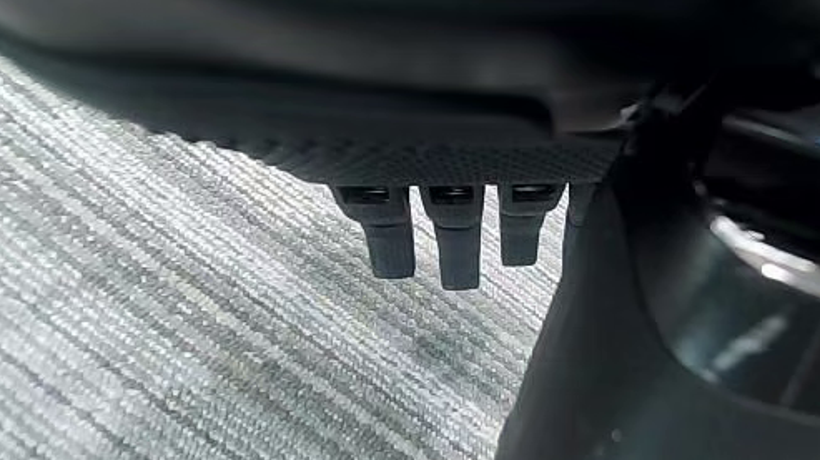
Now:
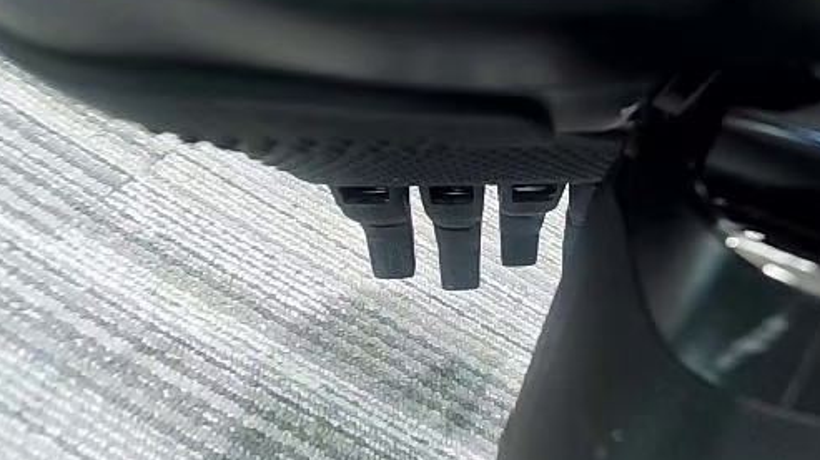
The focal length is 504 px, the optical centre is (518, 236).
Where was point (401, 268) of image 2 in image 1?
on the gripper
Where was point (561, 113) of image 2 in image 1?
on the gripper
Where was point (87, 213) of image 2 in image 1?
hidden
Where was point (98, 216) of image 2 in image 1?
hidden
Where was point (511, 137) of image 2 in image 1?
on the gripper
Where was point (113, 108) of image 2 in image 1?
on the gripper
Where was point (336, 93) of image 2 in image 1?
on the gripper
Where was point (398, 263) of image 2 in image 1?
on the gripper
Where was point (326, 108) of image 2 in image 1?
on the gripper
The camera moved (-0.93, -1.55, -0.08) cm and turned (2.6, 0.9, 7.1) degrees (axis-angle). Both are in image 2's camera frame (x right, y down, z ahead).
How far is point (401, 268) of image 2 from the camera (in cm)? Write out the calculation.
Same point in image 1: it moves with the camera, so can't triangulate
Estimated depth ≈ 16.2 cm
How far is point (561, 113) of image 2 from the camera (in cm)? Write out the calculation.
Same point in image 1: it moves with the camera, so can't triangulate
Estimated depth ≈ 6.5 cm
